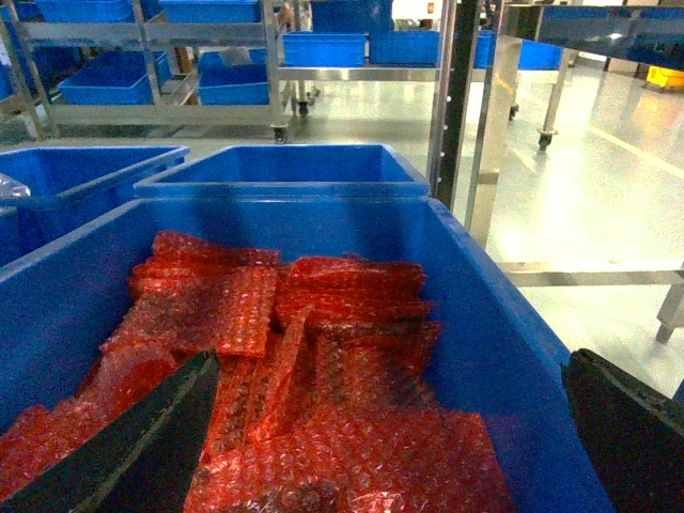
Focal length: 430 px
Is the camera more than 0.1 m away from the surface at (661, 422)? No
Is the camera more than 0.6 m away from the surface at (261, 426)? No
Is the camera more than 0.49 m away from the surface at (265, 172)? Yes
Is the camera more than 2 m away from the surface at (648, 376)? No
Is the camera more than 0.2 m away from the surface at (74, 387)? Yes
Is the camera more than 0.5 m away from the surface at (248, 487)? No
